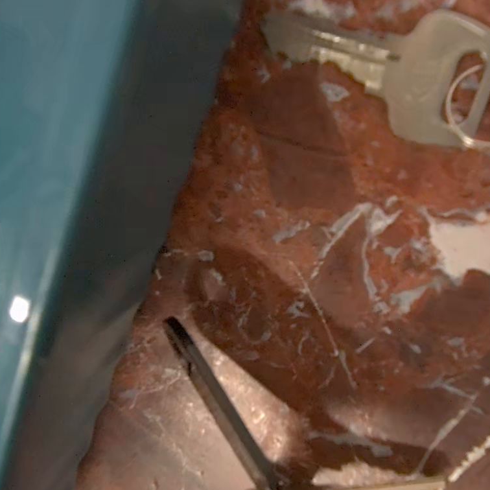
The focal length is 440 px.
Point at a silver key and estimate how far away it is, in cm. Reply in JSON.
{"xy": [402, 65], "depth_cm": 9.6}
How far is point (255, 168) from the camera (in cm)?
10.8
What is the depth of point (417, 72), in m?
0.095
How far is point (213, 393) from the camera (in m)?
0.115
